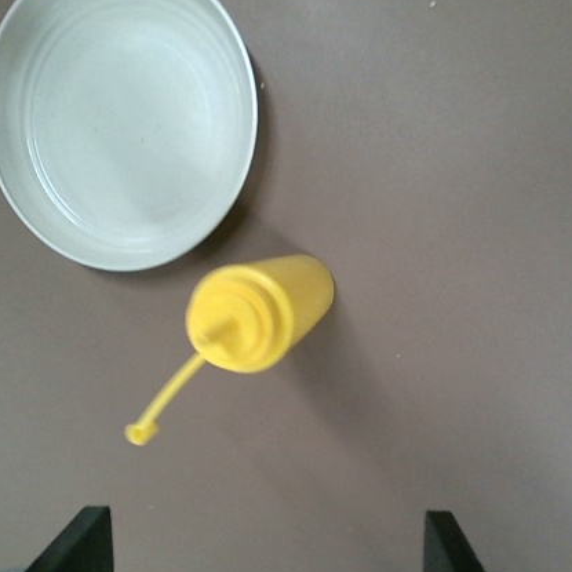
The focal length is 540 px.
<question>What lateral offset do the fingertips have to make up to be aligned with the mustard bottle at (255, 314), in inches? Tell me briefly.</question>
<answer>0.4 inches to the left, roughly.</answer>
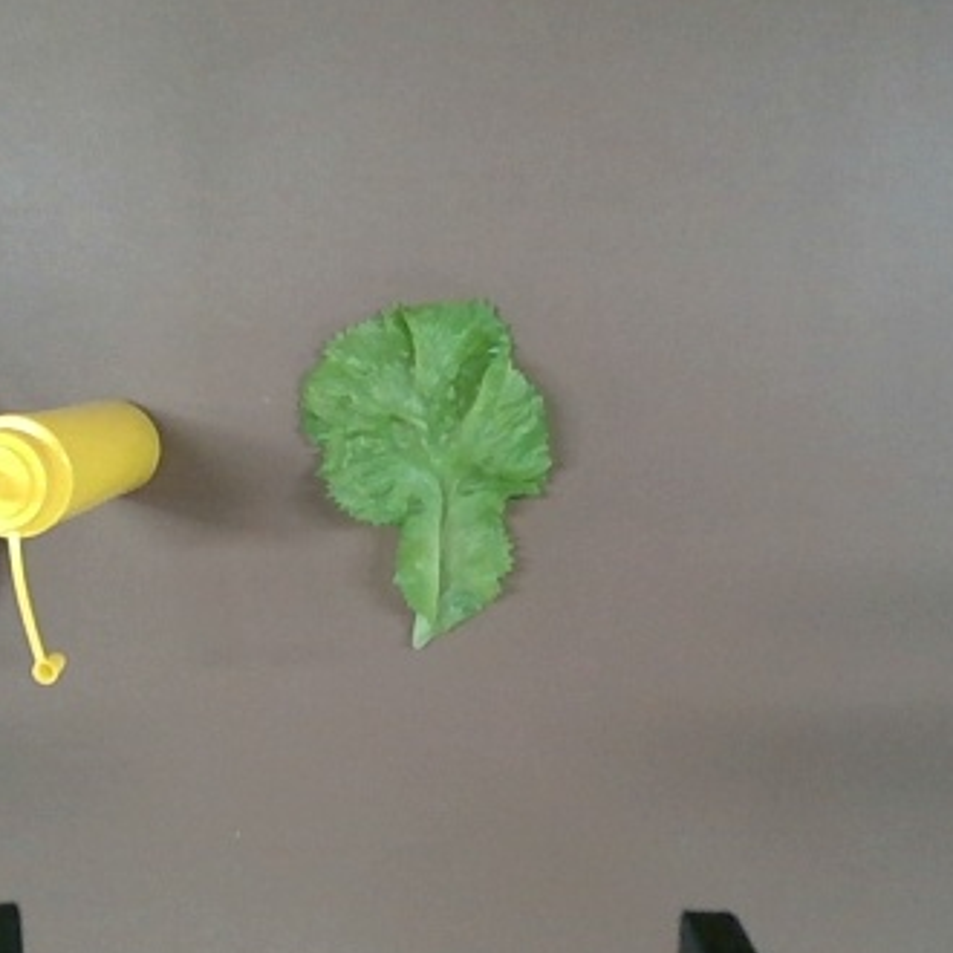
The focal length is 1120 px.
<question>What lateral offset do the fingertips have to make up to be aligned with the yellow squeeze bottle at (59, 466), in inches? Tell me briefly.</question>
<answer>5.1 inches to the left, roughly.</answer>
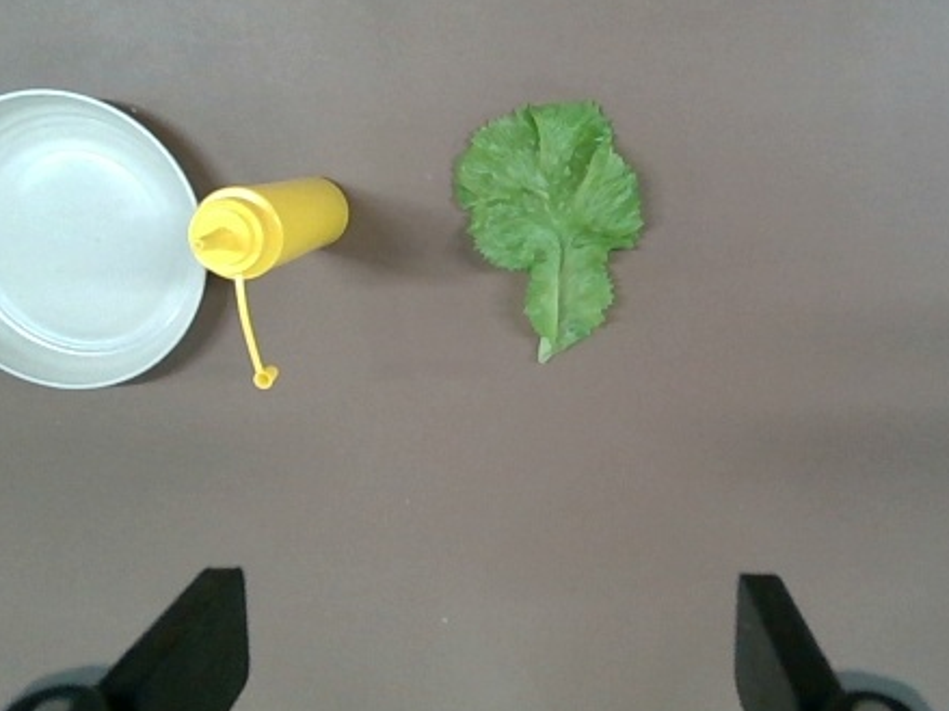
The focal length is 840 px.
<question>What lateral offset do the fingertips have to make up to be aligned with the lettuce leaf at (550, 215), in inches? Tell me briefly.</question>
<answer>0.5 inches to the right, roughly.</answer>
